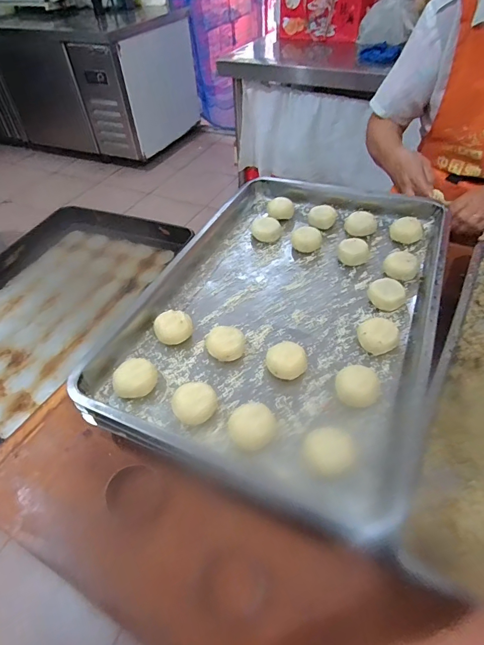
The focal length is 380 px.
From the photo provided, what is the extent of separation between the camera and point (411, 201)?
0.732 m

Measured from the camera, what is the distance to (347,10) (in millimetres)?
1994

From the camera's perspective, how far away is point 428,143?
36.68 inches

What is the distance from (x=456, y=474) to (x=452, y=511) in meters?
0.050

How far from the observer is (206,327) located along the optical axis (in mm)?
574

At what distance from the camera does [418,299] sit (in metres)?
0.571

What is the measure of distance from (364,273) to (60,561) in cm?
57.4

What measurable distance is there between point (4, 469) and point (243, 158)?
218.5cm

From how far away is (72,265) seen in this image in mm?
936

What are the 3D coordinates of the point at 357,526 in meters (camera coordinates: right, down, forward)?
(0.122, 0.215, 0.404)

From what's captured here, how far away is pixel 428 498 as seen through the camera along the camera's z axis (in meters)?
0.437

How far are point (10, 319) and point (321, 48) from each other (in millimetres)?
2250

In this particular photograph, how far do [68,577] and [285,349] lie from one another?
0.353 m

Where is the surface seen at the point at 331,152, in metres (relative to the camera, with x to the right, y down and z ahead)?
(0.459, -0.873, 1.974)

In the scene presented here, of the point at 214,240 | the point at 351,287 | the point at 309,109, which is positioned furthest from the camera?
the point at 309,109

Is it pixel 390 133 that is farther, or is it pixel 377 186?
pixel 377 186

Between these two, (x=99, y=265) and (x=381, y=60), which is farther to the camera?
(x=381, y=60)

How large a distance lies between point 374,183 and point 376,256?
1459 millimetres

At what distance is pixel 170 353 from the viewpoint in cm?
53.6

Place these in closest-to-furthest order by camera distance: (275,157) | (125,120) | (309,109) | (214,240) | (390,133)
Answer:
(214,240)
(390,133)
(309,109)
(275,157)
(125,120)

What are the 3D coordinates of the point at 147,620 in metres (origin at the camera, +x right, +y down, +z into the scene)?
(-0.097, 0.307, 0.395)

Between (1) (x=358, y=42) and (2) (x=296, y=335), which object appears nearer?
(2) (x=296, y=335)

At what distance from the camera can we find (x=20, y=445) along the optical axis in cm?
51.6
